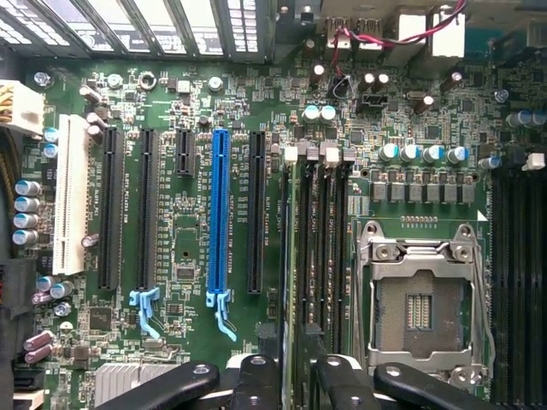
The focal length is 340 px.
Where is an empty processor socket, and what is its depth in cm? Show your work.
Position in the image: (423, 299)
Endpoints: (419, 358), (421, 271)
Size in pixels = √((421 − 419)² + (358 − 271)²) = 87 px
Real size ≈ 5.0 cm
Depth = focal length × real size ÷ size in pixels = 340 × 5.0 ÷ 87 = 19.5 cm
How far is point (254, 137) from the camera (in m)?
0.187
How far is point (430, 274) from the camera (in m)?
0.193
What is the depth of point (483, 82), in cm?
20.1
